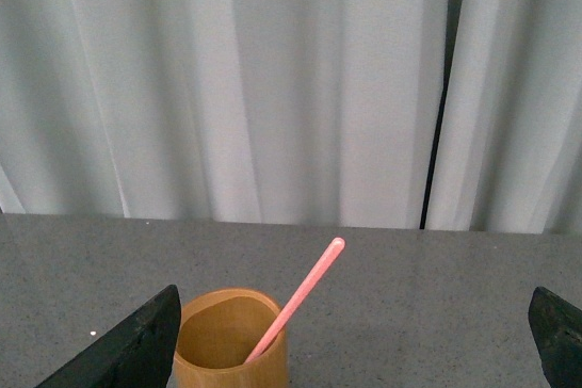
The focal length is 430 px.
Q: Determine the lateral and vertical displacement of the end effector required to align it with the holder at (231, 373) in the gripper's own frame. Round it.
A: 6 cm to the left and 15 cm down.
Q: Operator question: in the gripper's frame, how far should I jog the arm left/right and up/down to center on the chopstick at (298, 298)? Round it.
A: 2 cm to the left and 12 cm down.
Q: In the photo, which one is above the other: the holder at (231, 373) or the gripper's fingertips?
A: The gripper's fingertips.
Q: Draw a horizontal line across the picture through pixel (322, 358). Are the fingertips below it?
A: Nope.
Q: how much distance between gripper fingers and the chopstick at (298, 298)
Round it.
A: About 18 cm.
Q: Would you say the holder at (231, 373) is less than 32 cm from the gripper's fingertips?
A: Yep
